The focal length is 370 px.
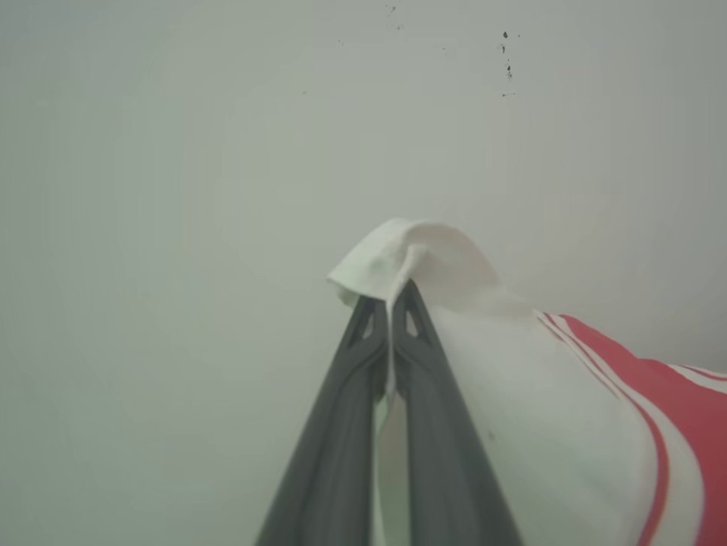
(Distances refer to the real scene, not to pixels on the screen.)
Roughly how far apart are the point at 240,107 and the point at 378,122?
12.7 centimetres

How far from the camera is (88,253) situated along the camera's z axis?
37.5 cm

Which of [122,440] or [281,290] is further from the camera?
[122,440]

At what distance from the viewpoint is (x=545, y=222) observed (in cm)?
32.1

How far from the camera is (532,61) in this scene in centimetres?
34.1

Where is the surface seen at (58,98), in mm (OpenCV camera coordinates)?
(-302, -173, 381)

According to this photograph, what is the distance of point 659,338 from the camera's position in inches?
12.87

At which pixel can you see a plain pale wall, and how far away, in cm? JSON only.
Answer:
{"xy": [152, 152], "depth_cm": 35.5}

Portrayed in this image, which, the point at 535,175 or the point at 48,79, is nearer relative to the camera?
the point at 535,175

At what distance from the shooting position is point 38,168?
384 millimetres

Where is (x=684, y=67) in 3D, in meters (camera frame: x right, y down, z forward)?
(0.329, -0.211, 0.327)

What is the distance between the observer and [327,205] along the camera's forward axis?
34.4 cm

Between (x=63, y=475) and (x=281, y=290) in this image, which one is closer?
(x=281, y=290)

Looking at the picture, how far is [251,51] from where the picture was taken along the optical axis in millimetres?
352

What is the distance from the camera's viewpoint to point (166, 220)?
1.185 feet

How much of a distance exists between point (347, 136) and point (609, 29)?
0.302 m

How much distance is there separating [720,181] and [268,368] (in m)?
0.473

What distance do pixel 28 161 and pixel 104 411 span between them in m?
0.269
